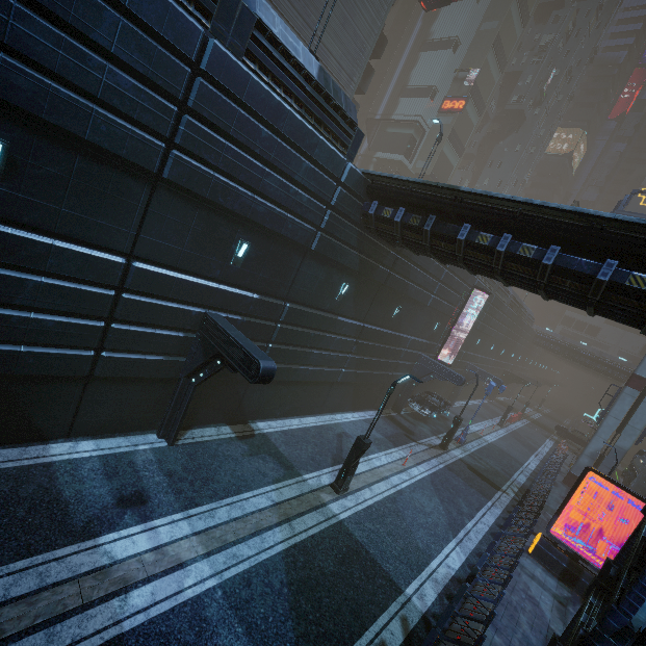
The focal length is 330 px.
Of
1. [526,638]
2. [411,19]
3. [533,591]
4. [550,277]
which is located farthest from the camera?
[411,19]

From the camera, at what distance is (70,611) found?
21.3 feet

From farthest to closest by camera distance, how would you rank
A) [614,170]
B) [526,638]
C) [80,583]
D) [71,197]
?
[614,170], [526,638], [71,197], [80,583]

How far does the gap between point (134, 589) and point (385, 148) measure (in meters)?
50.9

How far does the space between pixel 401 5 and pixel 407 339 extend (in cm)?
5305

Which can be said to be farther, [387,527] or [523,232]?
[387,527]

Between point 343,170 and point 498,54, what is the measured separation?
47.8m

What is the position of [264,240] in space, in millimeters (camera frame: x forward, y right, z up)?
(11881, -2081, 2940)

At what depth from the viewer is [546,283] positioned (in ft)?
32.9

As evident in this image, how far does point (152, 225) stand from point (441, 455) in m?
21.0

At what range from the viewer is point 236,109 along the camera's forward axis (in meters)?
9.20

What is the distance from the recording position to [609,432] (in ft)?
83.7

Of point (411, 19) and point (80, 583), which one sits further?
point (411, 19)

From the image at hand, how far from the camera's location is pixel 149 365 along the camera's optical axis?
1072 centimetres

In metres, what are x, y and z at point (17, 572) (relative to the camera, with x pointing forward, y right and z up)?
(6.67, -6.11, -4.99)

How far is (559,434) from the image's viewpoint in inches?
1593

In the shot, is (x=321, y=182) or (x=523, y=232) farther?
(x=321, y=182)

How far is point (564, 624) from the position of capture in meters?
12.0

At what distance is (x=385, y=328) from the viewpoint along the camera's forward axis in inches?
817

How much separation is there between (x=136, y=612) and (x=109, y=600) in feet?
2.00

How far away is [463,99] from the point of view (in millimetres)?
42419

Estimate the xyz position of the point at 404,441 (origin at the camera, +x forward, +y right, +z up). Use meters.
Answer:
(21.08, 5.13, -7.49)

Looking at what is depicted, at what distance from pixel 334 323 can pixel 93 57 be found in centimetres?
1215
